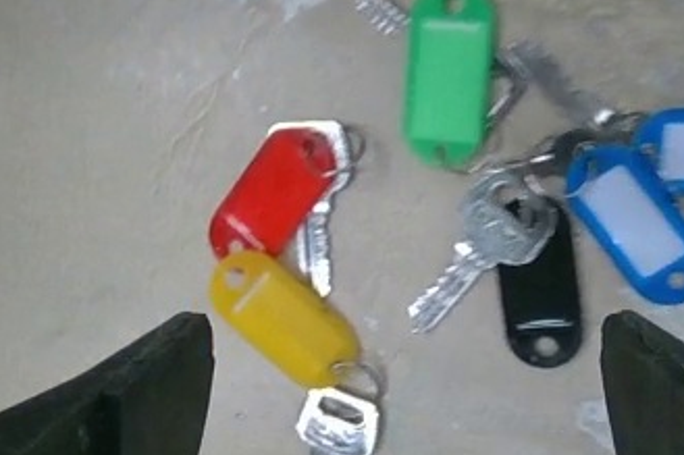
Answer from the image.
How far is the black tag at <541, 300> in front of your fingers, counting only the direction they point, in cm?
Along the tool axis, the black tag at <541, 300> sits beyond the tool tip by 4.7 centimeters.
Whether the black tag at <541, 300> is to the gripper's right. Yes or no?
yes
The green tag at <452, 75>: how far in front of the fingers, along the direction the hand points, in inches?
Depth-wise, along the approach, the green tag at <452, 75> lies in front of the fingers by 3.5 inches.
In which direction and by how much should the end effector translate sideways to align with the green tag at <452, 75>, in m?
In the left-right direction, the green tag at <452, 75> is displaced from the claw by 0.012 meters right.
